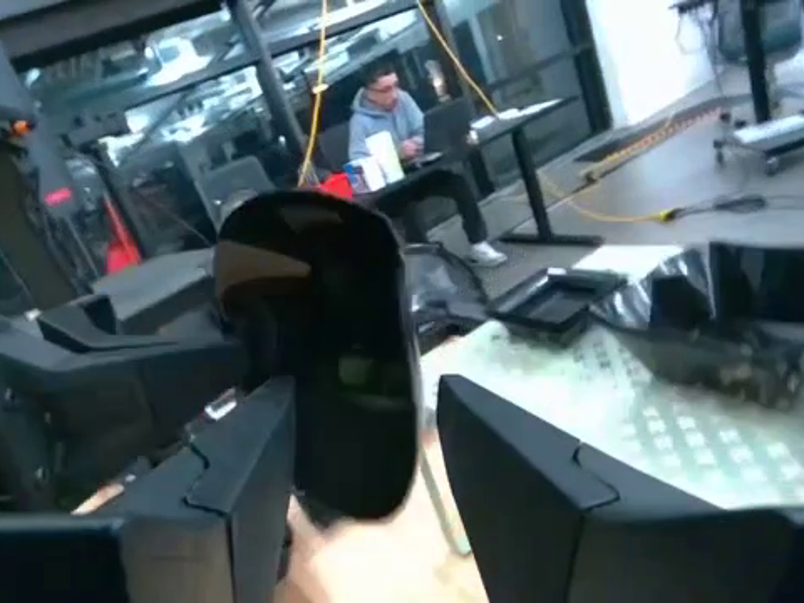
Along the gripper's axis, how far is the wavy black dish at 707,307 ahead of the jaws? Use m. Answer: 0.156 meters.
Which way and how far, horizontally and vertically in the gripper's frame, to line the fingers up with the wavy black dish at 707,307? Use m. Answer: Right: 0.181 meters / down: 0.041 meters.
